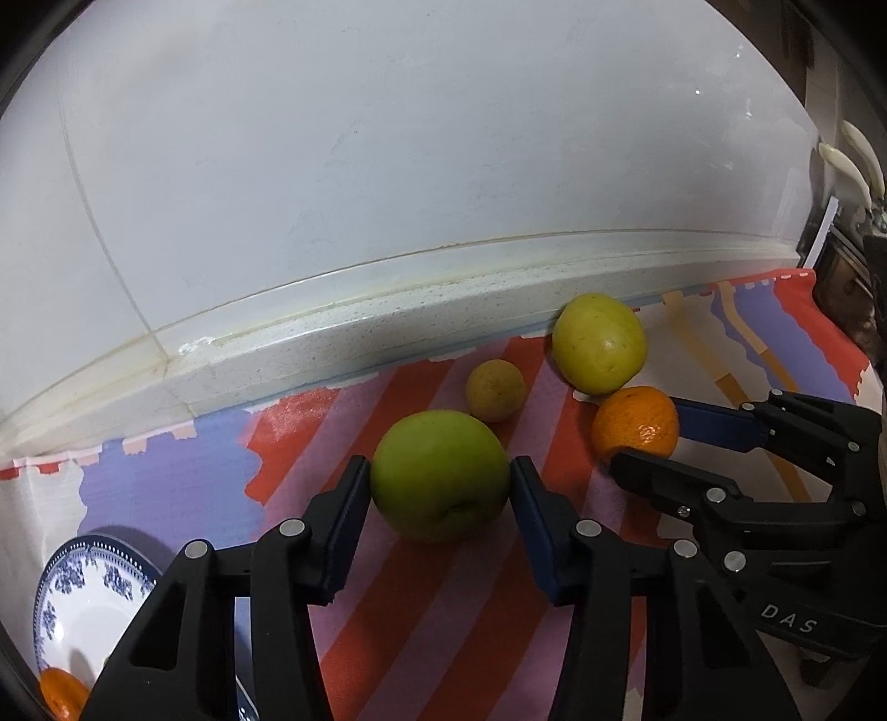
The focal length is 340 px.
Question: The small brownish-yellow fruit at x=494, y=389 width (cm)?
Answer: Something like 2.8 cm.

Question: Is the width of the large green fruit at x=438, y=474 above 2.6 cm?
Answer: Yes

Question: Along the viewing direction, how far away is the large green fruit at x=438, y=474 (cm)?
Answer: The camera is 9.8 cm from the large green fruit at x=438, y=474.

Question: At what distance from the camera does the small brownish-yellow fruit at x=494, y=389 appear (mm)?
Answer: Roughly 149 mm from the viewpoint.

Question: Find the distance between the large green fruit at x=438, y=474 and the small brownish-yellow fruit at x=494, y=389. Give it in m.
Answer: Straight line: 0.061 m.

